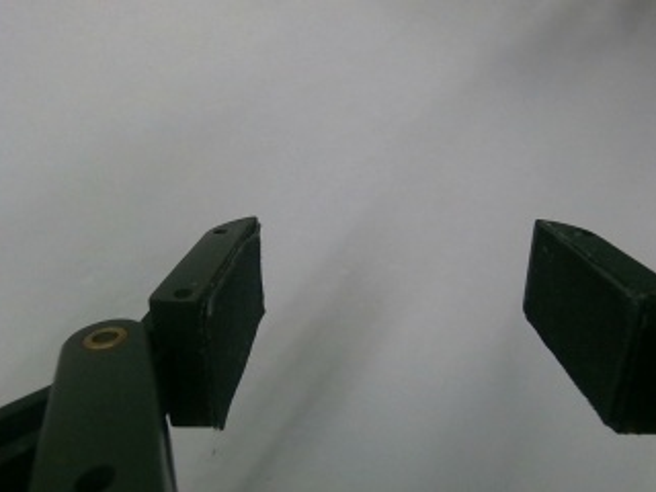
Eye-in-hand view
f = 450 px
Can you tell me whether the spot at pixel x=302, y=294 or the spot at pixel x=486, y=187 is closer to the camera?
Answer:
Of the spot at pixel x=302, y=294 and the spot at pixel x=486, y=187, the camera is closer to the spot at pixel x=302, y=294.
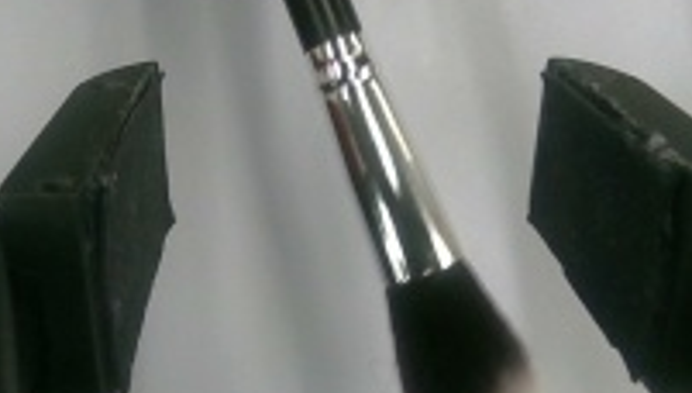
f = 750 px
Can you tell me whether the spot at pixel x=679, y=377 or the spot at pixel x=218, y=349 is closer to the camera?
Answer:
Of the spot at pixel x=679, y=377 and the spot at pixel x=218, y=349, the camera is closer to the spot at pixel x=679, y=377.
